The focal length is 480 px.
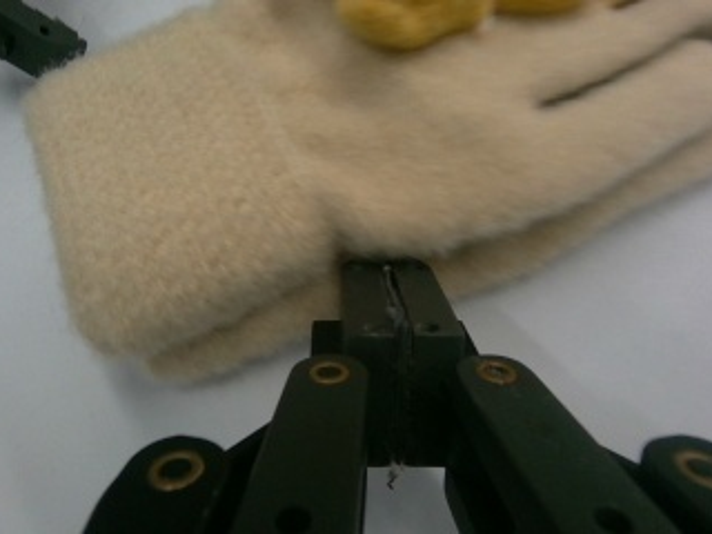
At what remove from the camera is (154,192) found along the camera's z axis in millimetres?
104

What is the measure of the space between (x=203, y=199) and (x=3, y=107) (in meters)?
0.119

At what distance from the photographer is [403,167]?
0.349 ft

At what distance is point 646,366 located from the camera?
0.107m

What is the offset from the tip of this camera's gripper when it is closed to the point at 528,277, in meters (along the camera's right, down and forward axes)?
(0.037, -0.006, 0.006)

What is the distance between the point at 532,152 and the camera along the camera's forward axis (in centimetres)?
10.4

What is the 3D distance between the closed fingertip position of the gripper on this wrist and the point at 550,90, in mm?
64

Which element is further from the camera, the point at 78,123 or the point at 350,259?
the point at 78,123

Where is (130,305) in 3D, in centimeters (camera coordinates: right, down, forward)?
(-4.6, 0.8, 9.6)

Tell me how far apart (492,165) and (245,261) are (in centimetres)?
5.6

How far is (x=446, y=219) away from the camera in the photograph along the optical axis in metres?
0.091

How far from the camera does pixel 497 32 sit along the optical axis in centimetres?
12.0

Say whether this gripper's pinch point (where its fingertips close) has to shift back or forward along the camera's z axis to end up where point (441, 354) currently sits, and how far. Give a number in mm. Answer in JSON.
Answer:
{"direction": "back", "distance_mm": 39}

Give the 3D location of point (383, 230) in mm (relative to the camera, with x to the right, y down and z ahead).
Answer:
(5, -7, 89)

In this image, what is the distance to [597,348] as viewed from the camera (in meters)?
0.110

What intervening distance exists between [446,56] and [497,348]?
70mm

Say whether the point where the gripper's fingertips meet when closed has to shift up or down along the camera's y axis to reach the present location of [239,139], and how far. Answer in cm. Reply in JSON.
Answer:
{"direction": "up", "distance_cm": 3.8}

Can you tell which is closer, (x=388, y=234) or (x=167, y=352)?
(x=388, y=234)

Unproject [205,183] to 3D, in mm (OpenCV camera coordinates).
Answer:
(-33, -18, 104)

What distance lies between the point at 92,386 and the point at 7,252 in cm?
5.4

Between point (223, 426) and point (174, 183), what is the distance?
56 millimetres

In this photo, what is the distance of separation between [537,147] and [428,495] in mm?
74

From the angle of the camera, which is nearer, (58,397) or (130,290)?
(130,290)

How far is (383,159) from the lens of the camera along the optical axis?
0.108m

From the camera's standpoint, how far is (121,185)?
0.344 ft
